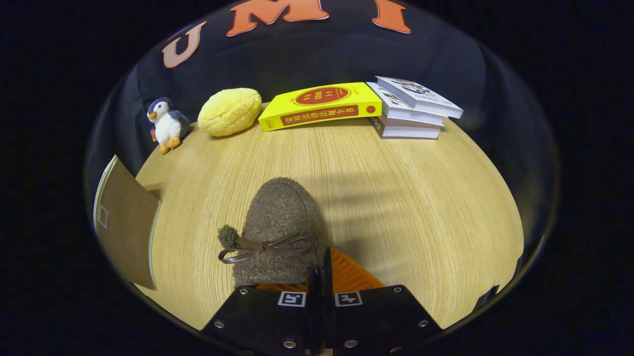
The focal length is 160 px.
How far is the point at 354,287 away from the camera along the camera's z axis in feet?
0.267

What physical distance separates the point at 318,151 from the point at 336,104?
123 mm

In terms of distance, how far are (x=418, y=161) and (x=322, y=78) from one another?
0.459 meters

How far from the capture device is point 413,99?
24.6 centimetres

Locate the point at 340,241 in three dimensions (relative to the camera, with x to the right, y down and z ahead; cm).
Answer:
(2.1, 7.7, 17.9)

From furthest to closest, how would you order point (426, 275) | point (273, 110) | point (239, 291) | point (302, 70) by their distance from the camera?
point (302, 70)
point (273, 110)
point (426, 275)
point (239, 291)

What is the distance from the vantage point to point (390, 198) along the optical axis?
0.209 metres

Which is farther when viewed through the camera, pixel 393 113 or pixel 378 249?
pixel 393 113

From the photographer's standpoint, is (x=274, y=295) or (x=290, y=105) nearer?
(x=274, y=295)

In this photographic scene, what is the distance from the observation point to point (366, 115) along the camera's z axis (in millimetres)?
297

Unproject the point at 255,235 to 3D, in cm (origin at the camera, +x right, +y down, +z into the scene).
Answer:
(-6.0, 5.2, 13.1)

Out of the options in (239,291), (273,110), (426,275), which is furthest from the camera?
(273,110)

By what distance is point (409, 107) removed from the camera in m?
0.263

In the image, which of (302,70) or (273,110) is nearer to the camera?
(273,110)

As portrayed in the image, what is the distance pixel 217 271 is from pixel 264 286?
13.9 cm

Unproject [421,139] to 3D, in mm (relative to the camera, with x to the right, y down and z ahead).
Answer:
(217, -112, 297)

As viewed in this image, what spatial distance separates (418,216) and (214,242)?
0.941 feet

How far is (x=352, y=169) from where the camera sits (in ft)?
0.805

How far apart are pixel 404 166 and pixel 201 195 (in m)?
0.359

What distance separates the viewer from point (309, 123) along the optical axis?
1.116 ft

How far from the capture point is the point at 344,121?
13.41 inches

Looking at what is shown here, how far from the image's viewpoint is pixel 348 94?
0.315m

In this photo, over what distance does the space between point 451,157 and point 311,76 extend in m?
0.515
